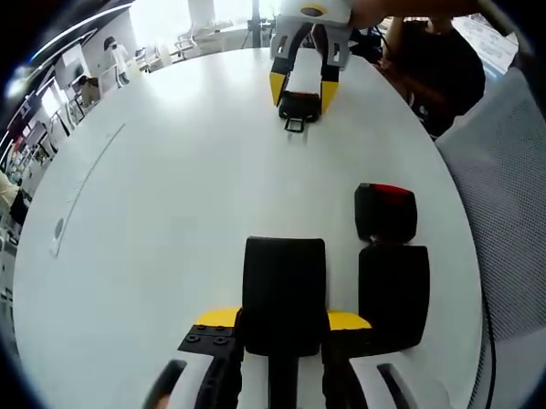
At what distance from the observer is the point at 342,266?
0.133 m

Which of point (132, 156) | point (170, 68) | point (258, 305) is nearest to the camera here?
point (258, 305)

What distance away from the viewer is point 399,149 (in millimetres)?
199

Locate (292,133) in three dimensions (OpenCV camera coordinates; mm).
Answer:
(22, -81, 211)

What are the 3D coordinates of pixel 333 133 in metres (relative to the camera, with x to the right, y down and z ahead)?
(0.071, -0.085, 0.211)

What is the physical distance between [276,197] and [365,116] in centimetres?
19.1

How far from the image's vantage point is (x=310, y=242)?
0.372ft

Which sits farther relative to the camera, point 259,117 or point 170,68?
point 170,68

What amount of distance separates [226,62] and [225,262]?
496 mm

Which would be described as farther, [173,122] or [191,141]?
[173,122]

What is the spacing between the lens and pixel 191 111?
257mm

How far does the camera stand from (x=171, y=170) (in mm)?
192

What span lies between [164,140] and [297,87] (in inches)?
8.82

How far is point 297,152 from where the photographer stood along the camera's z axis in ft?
0.639

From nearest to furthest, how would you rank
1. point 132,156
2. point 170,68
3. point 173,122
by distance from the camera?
point 132,156 < point 173,122 < point 170,68

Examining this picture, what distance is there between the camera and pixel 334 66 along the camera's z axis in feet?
0.608

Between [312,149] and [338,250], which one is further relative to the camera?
[312,149]

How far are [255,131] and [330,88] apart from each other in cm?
11.0

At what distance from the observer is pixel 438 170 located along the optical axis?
7.21 inches

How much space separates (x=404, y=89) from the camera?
0.517m

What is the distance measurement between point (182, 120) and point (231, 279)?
0.240 metres

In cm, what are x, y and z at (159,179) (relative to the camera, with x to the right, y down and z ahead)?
(-12.5, -2.9, 18.6)

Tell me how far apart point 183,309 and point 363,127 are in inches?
10.92
